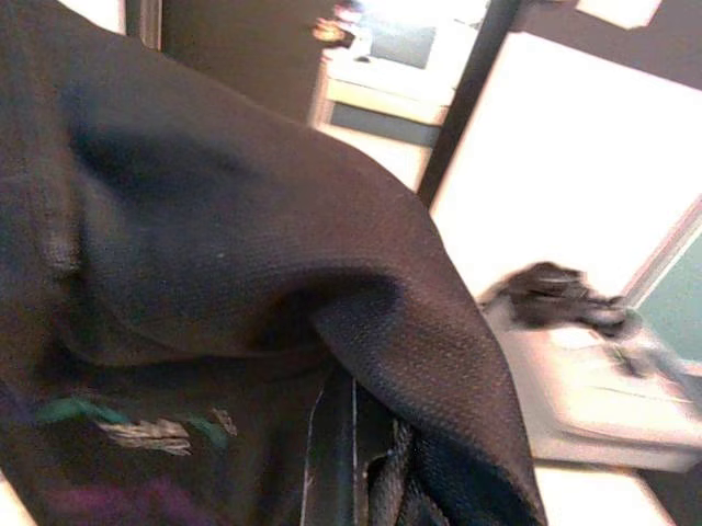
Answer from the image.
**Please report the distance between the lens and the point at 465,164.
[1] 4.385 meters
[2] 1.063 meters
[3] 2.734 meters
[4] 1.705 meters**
2

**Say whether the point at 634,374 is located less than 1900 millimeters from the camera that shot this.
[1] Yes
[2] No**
1

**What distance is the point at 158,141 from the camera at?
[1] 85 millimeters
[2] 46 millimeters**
1

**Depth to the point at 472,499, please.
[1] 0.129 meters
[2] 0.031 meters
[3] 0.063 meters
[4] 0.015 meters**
3

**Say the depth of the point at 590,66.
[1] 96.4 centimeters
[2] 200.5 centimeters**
1

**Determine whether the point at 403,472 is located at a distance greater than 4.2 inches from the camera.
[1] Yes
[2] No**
2

